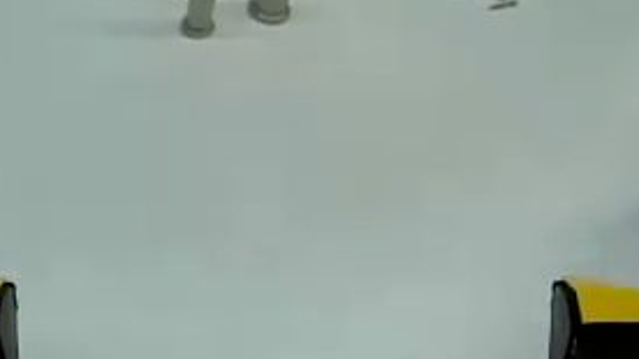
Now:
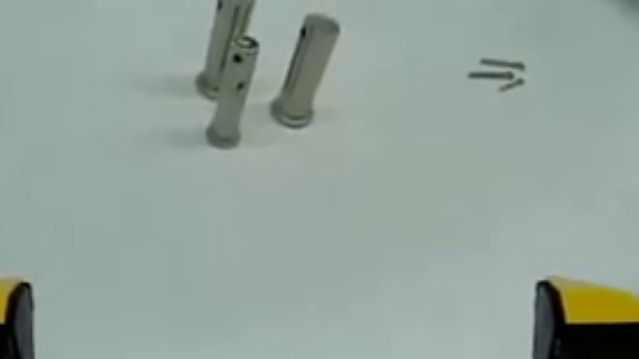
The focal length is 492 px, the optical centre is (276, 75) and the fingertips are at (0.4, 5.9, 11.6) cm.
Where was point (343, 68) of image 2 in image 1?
out of view
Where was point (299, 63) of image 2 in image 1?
out of view
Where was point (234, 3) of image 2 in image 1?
out of view
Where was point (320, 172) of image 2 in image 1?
[292, 65]
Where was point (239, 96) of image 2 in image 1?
out of view
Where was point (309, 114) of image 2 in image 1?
[285, 12]
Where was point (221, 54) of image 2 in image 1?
out of view
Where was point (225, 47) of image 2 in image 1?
out of view
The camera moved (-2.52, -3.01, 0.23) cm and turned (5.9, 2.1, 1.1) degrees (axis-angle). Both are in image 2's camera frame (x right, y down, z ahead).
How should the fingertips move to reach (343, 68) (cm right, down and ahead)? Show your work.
In image 1: out of view, so can't triangulate
Depth by eye ≈ 33.8 cm
Right of the camera = (x − centre x) × depth / focal length = (343 − 276) × 33.8 / 492 = 4.6 cm
Down from the camera = (y − centre y) × depth / focal length = (68 − 75) × 33.8 / 492 = -0.5 cm
Offset = (right, down, depth) − fingertips = (4.6, -0.5, 33.8) − (0.4, 5.9, 11.6) = (4.2, -6.4, 22.2) cm
Between the fingers? no
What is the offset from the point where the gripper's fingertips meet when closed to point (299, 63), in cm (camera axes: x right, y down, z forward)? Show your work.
In image 1: out of view, so can't triangulate
Depth by eye ≈ 25.9 cm
Right of the camera = (x − centre x) × depth / focal length = (299 − 276) × 25.9 / 492 = 1.2 cm
Down from the camera = (y − centre y) × depth / focal length = (63 − 75) × 25.9 / 492 = -0.6 cm
Offset = (right, down, depth) − fingertips = (1.2, -0.6, 25.9) − (0.4, 5.9, 11.6) = (0.8, -6.5, 14.3) cm
Between the fingers? no
